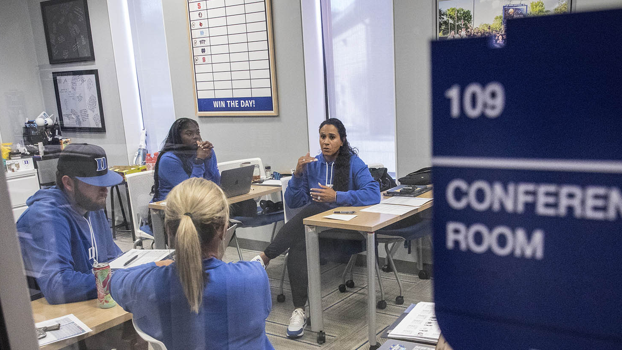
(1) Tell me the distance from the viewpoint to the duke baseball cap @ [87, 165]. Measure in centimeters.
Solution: Around 262.4 centimeters
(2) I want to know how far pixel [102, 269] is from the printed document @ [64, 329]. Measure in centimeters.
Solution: Around 32.7 centimeters
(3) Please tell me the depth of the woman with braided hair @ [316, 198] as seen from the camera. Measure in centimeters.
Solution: Around 421.0 centimeters
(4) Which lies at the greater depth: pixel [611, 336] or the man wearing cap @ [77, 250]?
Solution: The man wearing cap @ [77, 250]
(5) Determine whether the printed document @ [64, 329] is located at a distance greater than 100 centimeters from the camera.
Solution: Yes
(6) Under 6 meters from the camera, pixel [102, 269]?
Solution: Yes
